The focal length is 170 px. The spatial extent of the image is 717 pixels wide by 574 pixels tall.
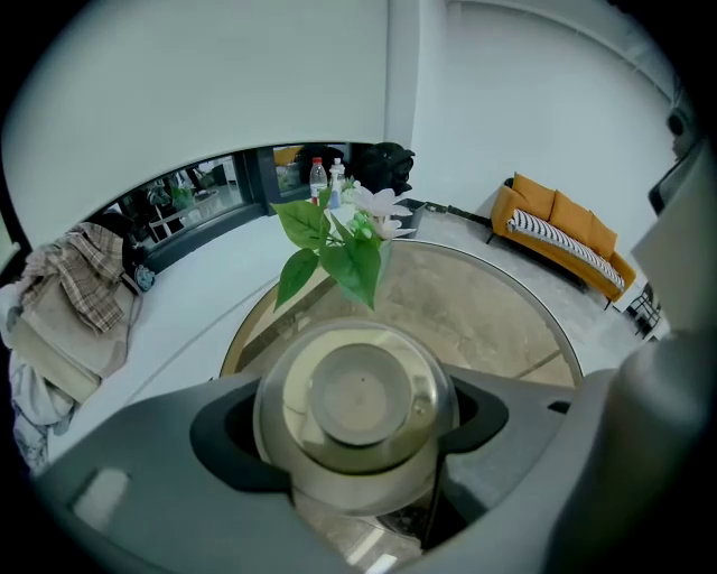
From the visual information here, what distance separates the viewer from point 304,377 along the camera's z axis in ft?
0.23

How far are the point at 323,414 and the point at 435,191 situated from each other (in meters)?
2.33

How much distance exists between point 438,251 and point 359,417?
41.5 centimetres

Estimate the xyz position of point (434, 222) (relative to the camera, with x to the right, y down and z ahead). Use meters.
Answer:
(0.841, -0.650, 1.670)

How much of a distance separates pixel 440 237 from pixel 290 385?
1.65m

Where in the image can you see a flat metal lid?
[356,405]

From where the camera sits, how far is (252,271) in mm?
457

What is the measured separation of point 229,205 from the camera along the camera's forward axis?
2.239 feet

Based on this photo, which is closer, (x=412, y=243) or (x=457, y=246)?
(x=412, y=243)

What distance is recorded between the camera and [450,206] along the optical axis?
6.038 ft

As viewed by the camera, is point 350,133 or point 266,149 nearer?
point 266,149

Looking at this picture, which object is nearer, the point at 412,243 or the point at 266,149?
the point at 412,243

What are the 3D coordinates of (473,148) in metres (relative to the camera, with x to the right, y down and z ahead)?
(1.282, -1.468, 1.333)

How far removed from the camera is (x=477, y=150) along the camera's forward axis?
4.345 feet

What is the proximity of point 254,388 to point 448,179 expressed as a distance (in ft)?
7.66

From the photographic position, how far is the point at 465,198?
1.70m

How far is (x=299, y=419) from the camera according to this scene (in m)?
0.06

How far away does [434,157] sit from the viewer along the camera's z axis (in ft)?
5.00
